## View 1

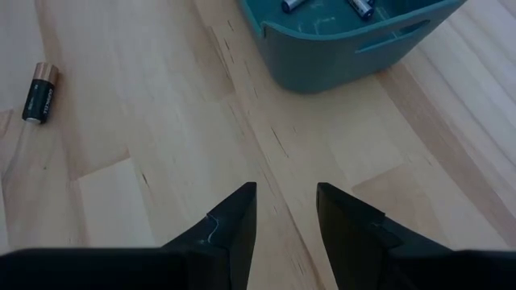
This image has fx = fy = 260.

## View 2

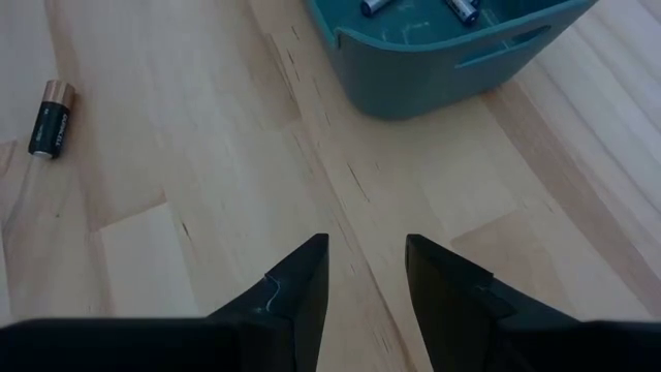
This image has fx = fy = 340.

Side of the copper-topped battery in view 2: left.
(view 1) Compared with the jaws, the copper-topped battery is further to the left in the image.
